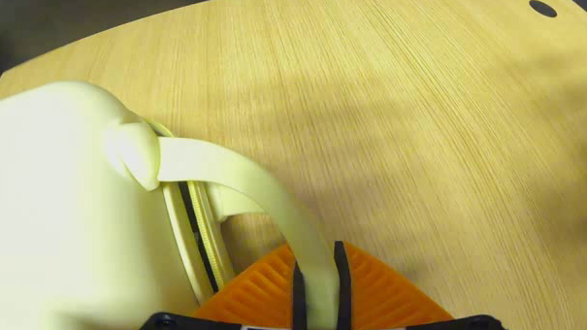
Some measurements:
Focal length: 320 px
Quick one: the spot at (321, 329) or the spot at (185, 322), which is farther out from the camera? the spot at (321, 329)
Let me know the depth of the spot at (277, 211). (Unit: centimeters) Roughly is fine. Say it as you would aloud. thirteen centimetres
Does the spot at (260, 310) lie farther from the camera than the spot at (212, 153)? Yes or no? no
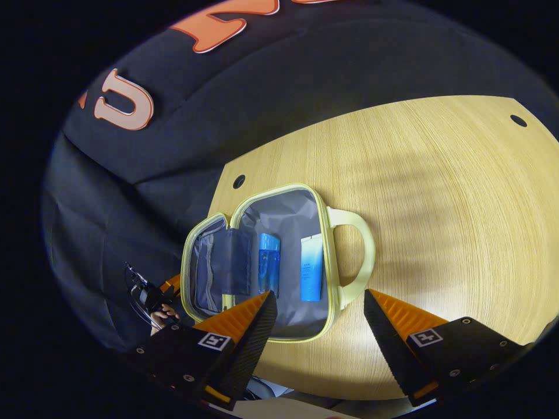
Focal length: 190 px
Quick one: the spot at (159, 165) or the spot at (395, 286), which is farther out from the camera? the spot at (159, 165)
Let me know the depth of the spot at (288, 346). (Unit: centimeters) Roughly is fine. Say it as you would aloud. twenty-nine centimetres
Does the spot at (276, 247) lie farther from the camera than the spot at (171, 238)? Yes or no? no
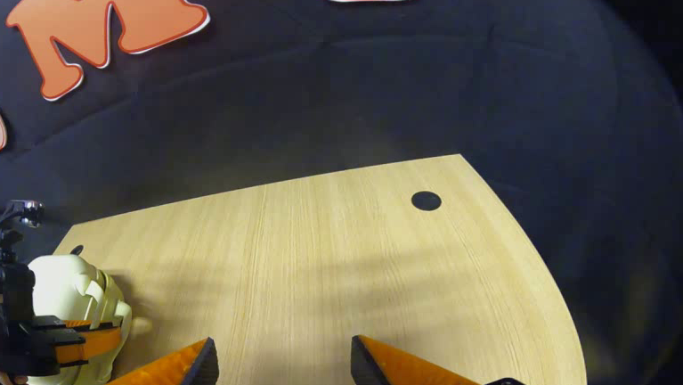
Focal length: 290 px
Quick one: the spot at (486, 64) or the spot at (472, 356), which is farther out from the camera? the spot at (486, 64)
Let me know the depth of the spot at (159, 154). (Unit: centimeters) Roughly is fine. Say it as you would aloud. forty-eight centimetres
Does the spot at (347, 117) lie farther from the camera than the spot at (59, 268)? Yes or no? yes
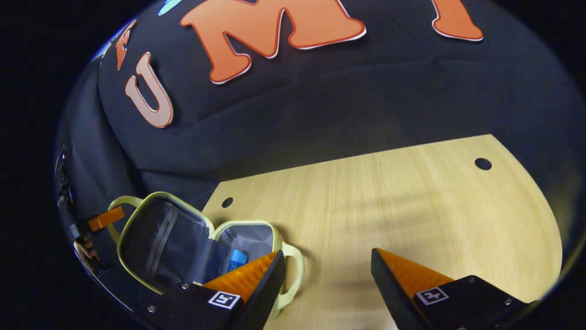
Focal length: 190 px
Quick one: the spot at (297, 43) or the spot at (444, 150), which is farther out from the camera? the spot at (444, 150)
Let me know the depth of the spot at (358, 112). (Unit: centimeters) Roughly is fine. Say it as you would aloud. forty-two centimetres
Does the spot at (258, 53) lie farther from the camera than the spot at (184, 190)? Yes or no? no
